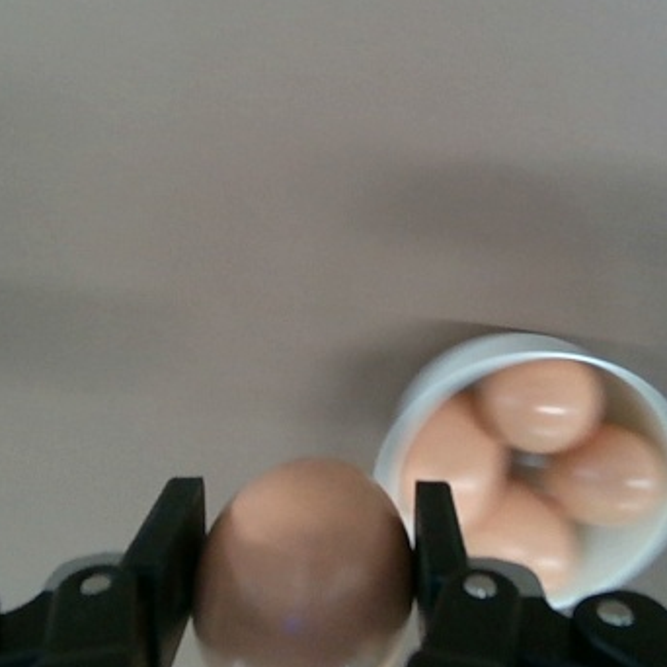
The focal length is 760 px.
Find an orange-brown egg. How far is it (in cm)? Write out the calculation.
Pixel: (611, 482)
Edge pixels: (563, 510), (656, 448)
Size in pixels = √((656 - 563)² + (510 - 448)²) = 112 px
True size ≈ 4.3 cm
Depth = focal length × true size / size in pixels = 760 × 4.3 / 112 = 29.2 cm
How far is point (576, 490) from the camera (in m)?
0.291
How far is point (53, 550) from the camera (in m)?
0.344
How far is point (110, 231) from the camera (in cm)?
30.1
